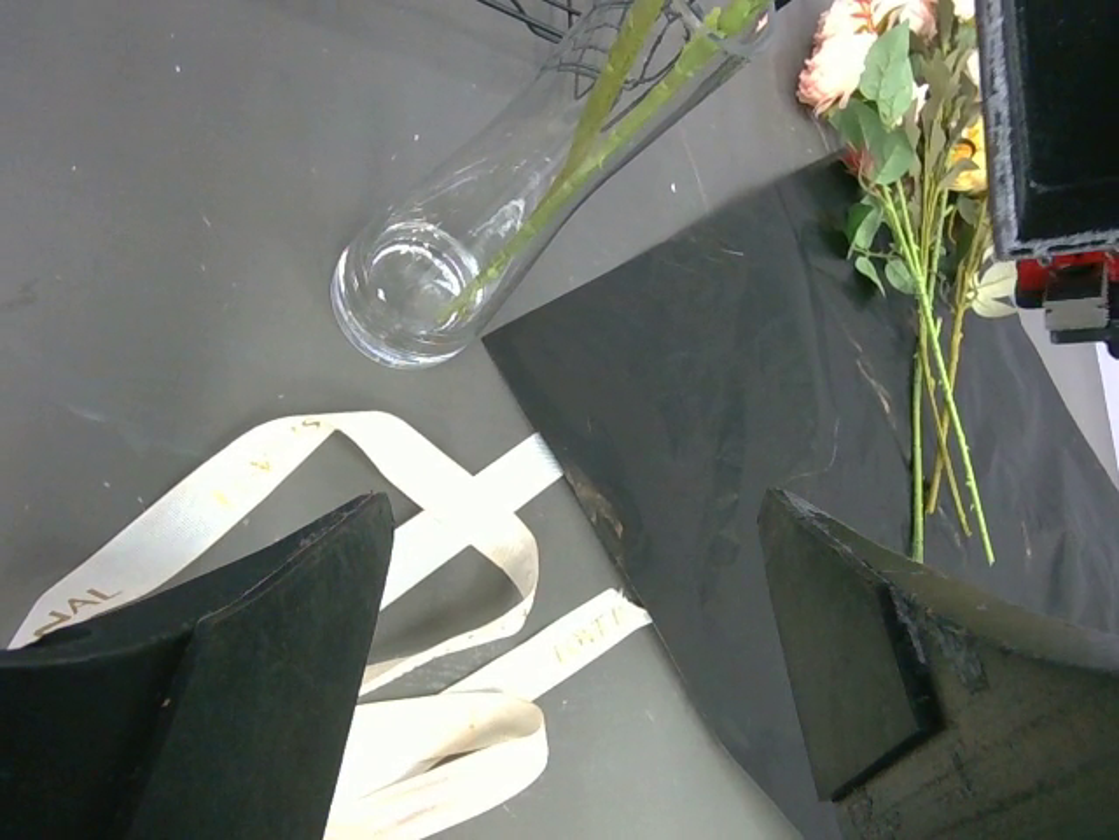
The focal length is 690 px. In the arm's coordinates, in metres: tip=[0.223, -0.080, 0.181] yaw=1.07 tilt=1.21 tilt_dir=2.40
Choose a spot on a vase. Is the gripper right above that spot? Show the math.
Vase: at (537, 174)
Spot straight below the gripper: (366, 557)
Error right in the image ≈ 0.008 m
Error up in the image ≈ 0.110 m
Image right, in the arm's axes = (cos(yaw), sin(yaw)) = (cos(1.07), sin(1.07)) = (0.480, 0.877)
Image up, in the arm's axes = (-sin(yaw), cos(yaw)) = (-0.877, 0.480)
Move = error right × image right + error up × image up = 0.008 × (0.480, 0.877) + 0.110 × (-0.877, 0.480) = (-0.093, 0.060) m
Goal = tip + move = (0.223, -0.080) + (-0.093, 0.060) = (0.130, -0.020) m
Distance to move = √((-0.093)² + 0.060²) = 0.111 m
Lined up (within 0.02 m)? 0.111 ≥ 0.02, so no
